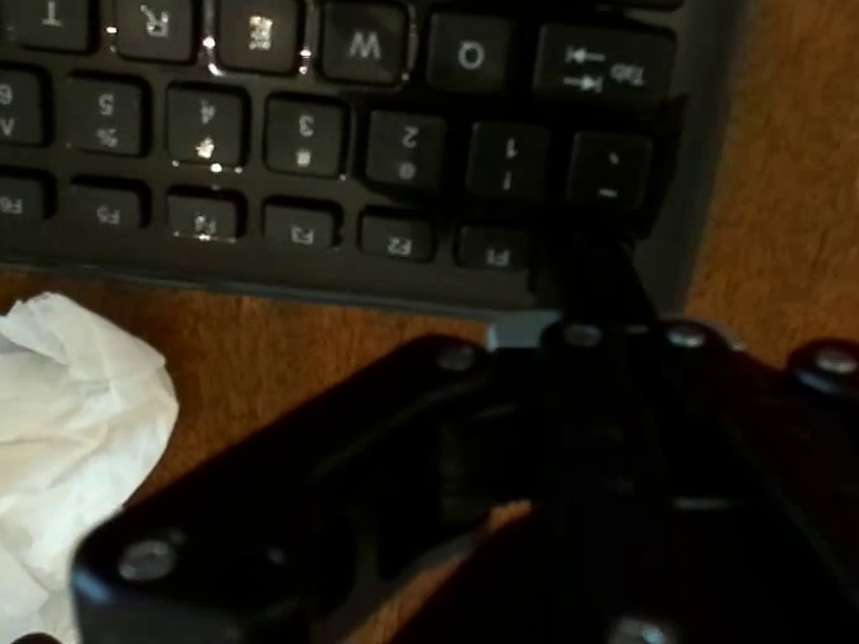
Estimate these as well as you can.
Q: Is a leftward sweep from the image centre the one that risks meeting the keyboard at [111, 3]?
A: yes
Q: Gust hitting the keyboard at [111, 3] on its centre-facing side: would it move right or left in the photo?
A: left
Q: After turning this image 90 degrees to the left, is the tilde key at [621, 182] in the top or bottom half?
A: top
